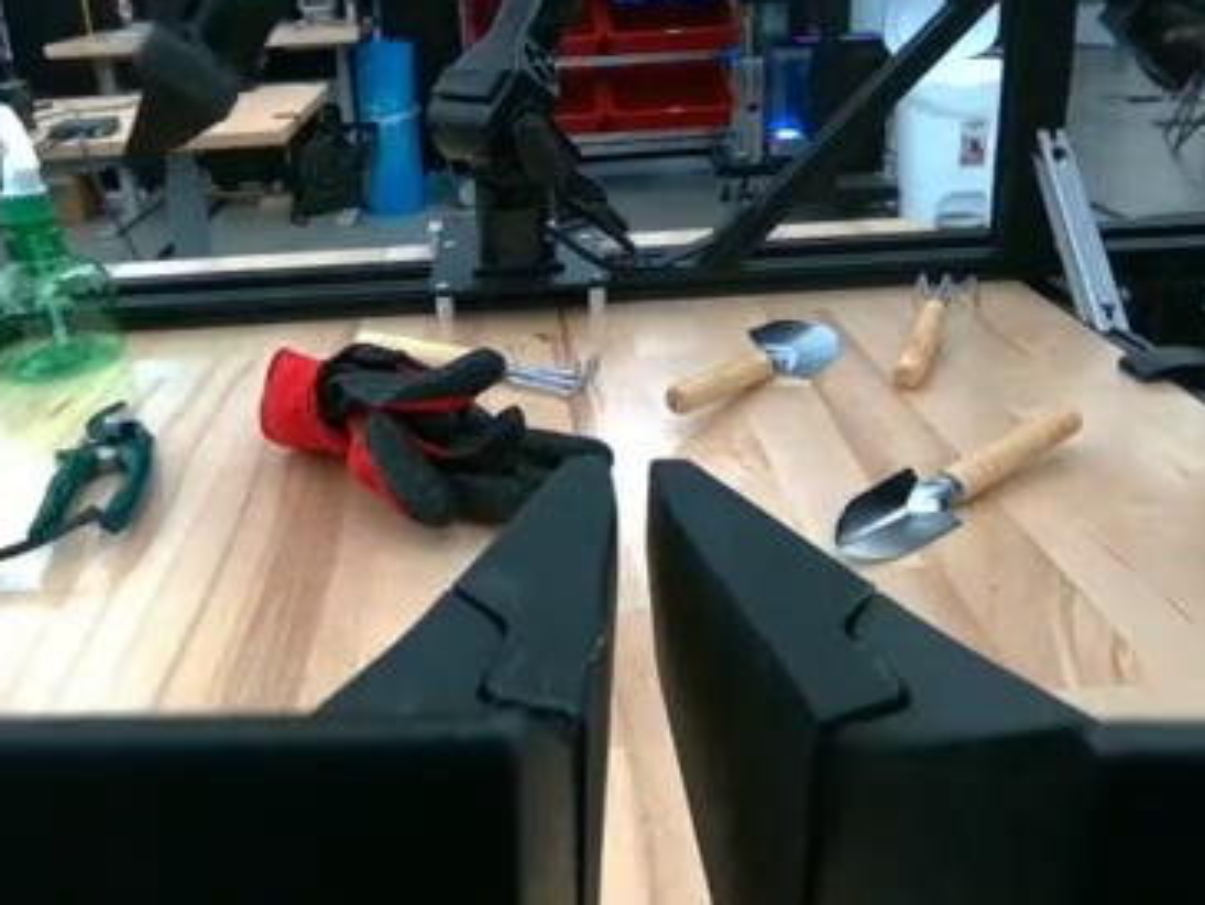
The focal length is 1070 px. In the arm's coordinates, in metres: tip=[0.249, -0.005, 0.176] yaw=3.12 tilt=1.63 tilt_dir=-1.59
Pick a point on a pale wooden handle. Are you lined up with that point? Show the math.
Pale wooden handle: pixel (1001, 457)
Spot straight below the gripper: below the picture
Error right in the picture ≈ 0.194 m
Error up in the picture ≈ 0.350 m
Picture right, in the arm's axes = (cos(yaw), sin(yaw)) = (cos(3.12), sin(3.12)) = (-1.000, 0.022)
Picture up, in the arm's axes = (-sin(yaw), cos(yaw)) = (-0.022, -1.000)
Move = error right × picture right + error up × picture up = 0.194 × (-1.000, 0.022) + 0.350 × (-0.022, -1.000) = (-0.202, -0.346) m
Target = tip + move = (0.249, -0.005) + (-0.202, -0.346) = (0.047, -0.351) m
Distance to move = √((-0.202)² + (-0.346)²) = 0.401 m
Lined up (within 0.02 m)? 0.401 ≥ 0.02, so no
